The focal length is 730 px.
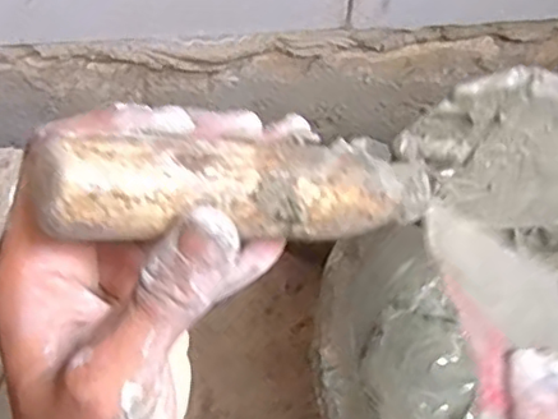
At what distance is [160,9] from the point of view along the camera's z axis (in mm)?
665

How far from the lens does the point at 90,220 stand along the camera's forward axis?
206 millimetres

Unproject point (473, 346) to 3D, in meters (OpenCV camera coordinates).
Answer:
(0.079, 0.056, 0.314)

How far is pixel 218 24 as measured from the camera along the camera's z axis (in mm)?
685

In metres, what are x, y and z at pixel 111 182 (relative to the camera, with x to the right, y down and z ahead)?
(-0.049, -0.008, 0.206)

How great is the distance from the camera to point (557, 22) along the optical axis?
2.329 feet

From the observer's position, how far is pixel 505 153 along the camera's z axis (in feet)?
1.044

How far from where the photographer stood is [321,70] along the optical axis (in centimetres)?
74.5

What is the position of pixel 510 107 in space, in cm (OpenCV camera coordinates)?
(9.2, -4.2, 29.8)

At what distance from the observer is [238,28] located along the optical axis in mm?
690

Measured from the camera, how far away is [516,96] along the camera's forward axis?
293mm

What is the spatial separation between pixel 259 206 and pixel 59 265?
67 mm

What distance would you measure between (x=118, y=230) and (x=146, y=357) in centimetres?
3.8

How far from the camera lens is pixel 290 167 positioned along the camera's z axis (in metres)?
0.237
